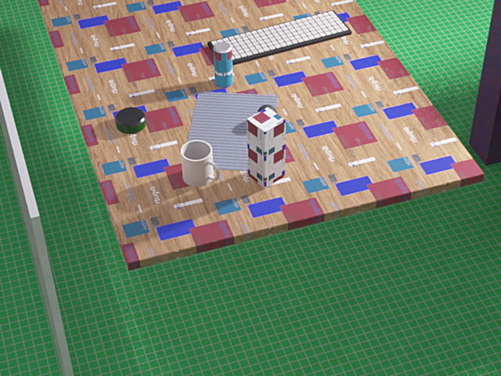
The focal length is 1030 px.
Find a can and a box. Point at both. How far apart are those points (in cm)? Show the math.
Can: at (130, 120), depth ~ 287.2 cm
Box: at (266, 147), depth ~ 262.0 cm
Gap in the image plane ~ 38.6 cm
Depth gap = 287.2 - 262.0 = 25.2 cm
Total distance = sqrt(gap in the image plane**2 + depth gap**2) = sqrt(38.6**2 + 25.2**2) = 46.1 cm
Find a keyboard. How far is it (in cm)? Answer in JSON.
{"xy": [284, 37], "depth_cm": 318.3}
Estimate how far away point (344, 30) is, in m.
3.208
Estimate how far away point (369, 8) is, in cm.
500.5
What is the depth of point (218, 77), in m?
3.004
